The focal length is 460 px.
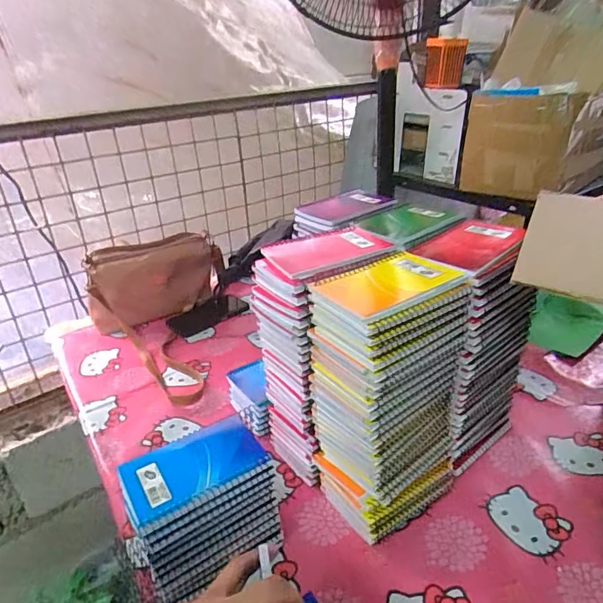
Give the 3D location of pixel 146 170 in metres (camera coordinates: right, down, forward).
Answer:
(-0.328, -0.276, 0.975)

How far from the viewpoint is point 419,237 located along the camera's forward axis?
54.9 centimetres

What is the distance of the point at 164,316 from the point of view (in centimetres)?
94.5

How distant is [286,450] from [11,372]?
0.670 meters

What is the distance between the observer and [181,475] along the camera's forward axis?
445mm

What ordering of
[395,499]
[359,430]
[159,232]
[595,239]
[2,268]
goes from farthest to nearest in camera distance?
[159,232] → [2,268] → [595,239] → [395,499] → [359,430]

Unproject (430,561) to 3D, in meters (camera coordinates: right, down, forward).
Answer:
(0.136, 0.274, 0.488)

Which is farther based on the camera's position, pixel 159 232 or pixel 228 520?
pixel 159 232

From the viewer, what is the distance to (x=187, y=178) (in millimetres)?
1035

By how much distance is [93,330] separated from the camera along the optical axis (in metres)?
0.921

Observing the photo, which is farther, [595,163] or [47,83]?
[595,163]

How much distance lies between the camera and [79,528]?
1.079m

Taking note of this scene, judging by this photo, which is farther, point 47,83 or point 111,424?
point 47,83

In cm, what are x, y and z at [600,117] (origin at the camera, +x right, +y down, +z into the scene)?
(63.2, -39.0, 97.6)

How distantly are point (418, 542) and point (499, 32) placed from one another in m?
1.320

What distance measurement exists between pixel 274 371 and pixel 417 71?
0.975 m

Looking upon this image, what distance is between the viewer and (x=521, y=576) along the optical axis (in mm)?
473

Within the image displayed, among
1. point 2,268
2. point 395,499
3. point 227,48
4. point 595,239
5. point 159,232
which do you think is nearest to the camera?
point 395,499

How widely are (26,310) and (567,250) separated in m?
0.964

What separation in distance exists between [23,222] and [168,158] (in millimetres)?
314

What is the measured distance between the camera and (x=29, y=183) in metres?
0.867

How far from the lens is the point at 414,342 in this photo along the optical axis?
1.374 feet

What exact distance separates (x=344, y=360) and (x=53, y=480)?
90.4 cm
